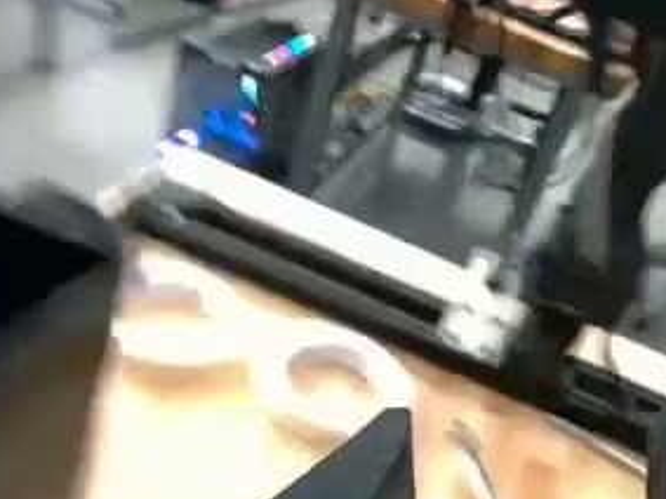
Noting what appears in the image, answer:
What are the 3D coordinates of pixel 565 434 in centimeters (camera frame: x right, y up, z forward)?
(19.2, -15.3, 60.2)

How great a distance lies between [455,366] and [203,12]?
12.264 ft

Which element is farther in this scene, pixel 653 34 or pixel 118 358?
pixel 118 358

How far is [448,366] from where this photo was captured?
0.641 m

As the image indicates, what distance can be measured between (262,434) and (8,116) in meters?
2.424

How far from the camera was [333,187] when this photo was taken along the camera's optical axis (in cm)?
244.1

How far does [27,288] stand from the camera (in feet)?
1.048

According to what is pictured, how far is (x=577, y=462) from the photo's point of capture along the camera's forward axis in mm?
576

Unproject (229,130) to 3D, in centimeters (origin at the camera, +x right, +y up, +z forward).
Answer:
(-26.4, 31.2, 214.1)

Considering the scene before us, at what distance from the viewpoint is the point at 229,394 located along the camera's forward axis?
0.555 metres

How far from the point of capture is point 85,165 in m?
2.518

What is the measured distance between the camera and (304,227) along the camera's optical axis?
77.3 cm

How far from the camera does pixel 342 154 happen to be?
2590 mm

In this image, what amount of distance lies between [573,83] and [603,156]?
127.4 cm

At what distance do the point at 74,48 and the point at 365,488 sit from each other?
3.479 m

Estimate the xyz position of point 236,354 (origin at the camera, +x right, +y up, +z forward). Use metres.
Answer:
(-0.069, -0.078, 0.582)

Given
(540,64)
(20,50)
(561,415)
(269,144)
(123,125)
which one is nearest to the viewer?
(561,415)

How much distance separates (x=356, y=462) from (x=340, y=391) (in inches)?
19.83

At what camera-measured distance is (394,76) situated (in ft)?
10.116

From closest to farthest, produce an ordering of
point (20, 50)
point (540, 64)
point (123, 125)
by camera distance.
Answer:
1. point (540, 64)
2. point (123, 125)
3. point (20, 50)

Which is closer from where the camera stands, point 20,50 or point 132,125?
point 132,125

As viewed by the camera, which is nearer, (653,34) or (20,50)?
(653,34)

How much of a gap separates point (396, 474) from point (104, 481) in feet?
1.390
